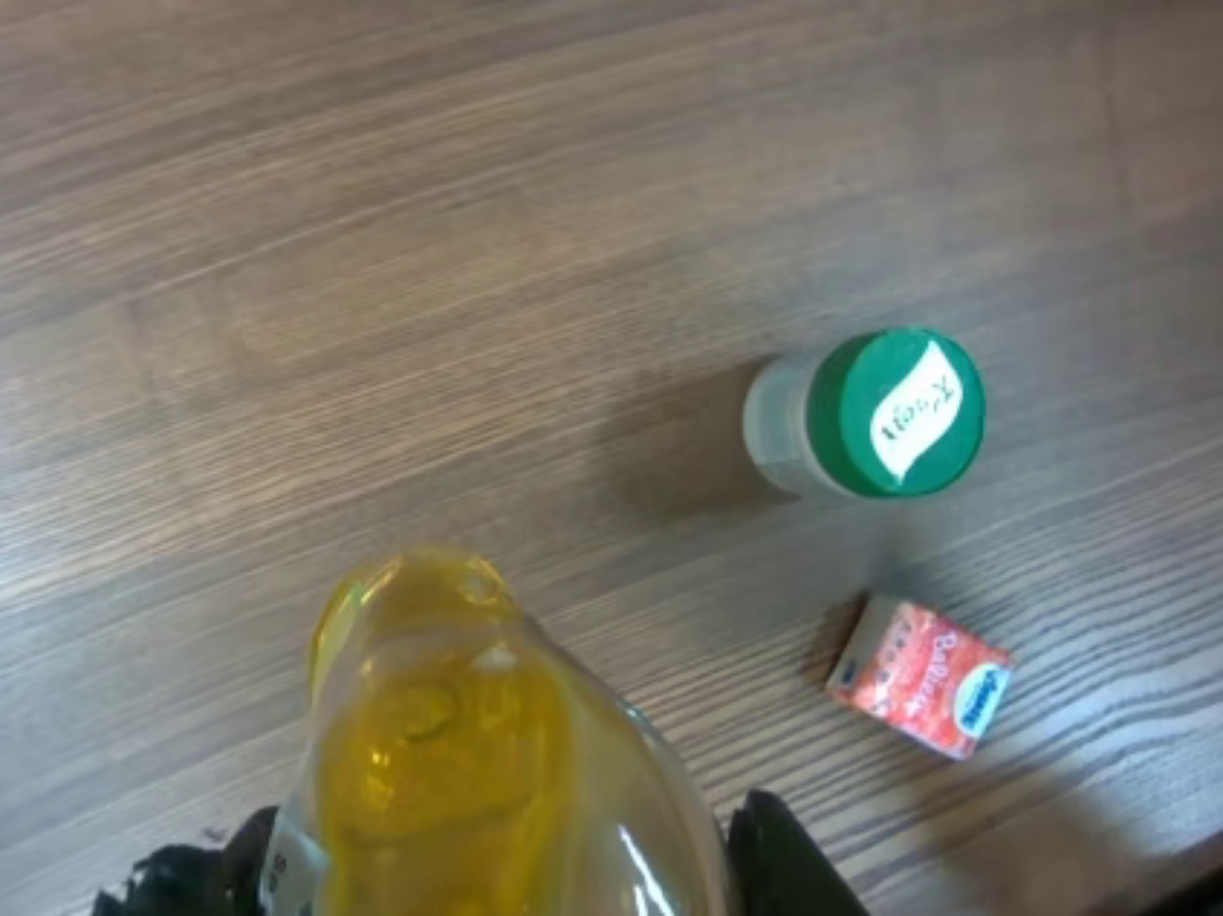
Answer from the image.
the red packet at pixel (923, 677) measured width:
0.054 m.
